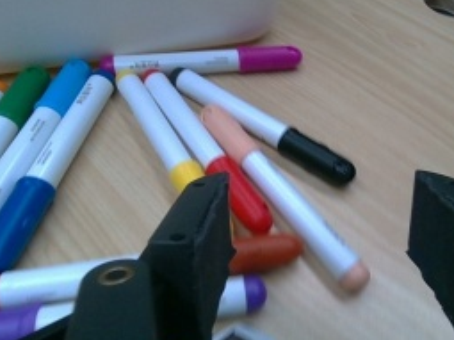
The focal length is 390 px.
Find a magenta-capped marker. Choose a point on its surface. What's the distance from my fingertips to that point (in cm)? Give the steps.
Where the fingertips would meet: pixel (318, 195), depth ≈ 11.2 cm
Magenta-capped marker: pixel (266, 57), depth ≈ 27.2 cm
Forward = object depth - fingertip depth = 27.2 - 11.2 = 16.0 cm
Right of the fingertips ≈ -2.4 cm
Down from the fingertips ≈ -8.7 cm
Straight-line distance = √(forward² + right² + down²) = √(16.0² + (-2.4)² + (-8.7)²) = 18.4 cm
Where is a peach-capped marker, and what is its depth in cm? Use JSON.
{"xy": [339, 259], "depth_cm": 18.1}
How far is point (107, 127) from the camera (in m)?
0.230
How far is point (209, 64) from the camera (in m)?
0.266
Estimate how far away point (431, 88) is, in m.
0.295
